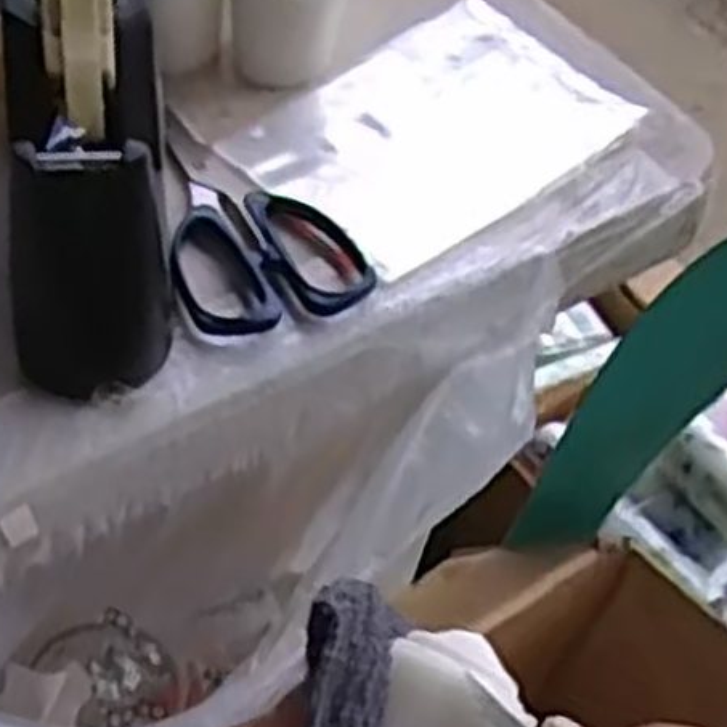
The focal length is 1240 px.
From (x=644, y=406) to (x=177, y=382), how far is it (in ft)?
0.830

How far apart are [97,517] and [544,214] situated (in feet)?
0.804

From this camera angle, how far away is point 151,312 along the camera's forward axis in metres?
0.462

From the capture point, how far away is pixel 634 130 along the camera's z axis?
0.605 metres

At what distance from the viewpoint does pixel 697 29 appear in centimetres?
213.7

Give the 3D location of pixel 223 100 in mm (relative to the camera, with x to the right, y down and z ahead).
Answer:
(-68, -127, 612)

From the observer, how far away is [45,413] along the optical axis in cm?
46.0

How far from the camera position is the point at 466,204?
0.573 m

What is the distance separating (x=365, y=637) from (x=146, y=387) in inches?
6.19

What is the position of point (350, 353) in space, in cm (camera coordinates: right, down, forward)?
(-0.5, -0.4, 51.3)

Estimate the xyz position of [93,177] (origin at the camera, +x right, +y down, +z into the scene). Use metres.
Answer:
(-0.089, -0.061, 0.409)

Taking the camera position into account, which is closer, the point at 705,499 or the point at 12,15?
the point at 12,15

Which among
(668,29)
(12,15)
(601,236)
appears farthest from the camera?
(668,29)

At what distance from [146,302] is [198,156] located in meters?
0.132

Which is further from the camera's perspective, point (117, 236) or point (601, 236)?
point (601, 236)

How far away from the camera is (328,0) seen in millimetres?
590

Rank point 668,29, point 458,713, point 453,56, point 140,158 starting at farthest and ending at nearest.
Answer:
point 668,29, point 453,56, point 140,158, point 458,713

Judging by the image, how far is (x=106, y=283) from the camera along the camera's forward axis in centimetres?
43.4

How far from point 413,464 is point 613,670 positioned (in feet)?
0.723

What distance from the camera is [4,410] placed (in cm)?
45.8

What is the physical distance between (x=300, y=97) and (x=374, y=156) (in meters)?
0.052

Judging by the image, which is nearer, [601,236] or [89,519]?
[89,519]

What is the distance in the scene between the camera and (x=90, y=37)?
0.435 metres
